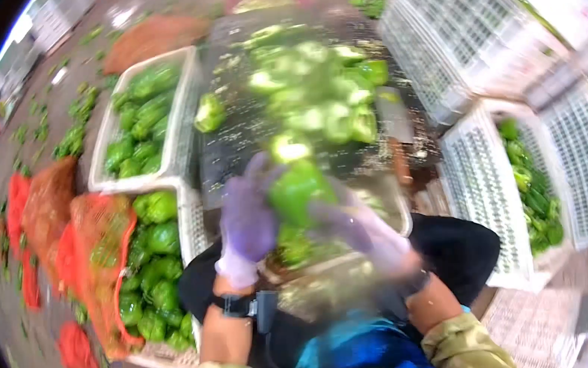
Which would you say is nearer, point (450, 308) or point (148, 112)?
point (450, 308)

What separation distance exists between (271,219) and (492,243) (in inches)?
18.74

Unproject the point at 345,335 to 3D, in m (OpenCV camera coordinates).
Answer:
(0.085, 0.269, 0.337)

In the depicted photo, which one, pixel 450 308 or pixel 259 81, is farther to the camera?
pixel 259 81

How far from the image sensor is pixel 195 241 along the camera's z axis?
56.0 cm

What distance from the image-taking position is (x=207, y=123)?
498 millimetres

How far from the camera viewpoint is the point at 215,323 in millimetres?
267

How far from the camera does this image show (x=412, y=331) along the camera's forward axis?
1.053 feet

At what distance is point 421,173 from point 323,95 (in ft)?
1.517

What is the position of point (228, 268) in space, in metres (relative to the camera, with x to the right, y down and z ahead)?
(-0.094, 0.115, 0.297)

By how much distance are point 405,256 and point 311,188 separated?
152 mm

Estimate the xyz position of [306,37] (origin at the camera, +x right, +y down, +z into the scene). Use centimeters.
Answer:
(2.6, -46.3, 62.3)

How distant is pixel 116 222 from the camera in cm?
45.6

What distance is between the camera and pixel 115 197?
0.532m

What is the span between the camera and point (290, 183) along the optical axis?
299 mm

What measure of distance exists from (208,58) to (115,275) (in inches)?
32.68

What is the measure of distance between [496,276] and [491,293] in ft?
1.710

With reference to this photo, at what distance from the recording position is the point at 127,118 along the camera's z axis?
60.8cm

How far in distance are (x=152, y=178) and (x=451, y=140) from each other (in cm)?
84.9

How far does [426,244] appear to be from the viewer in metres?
0.515
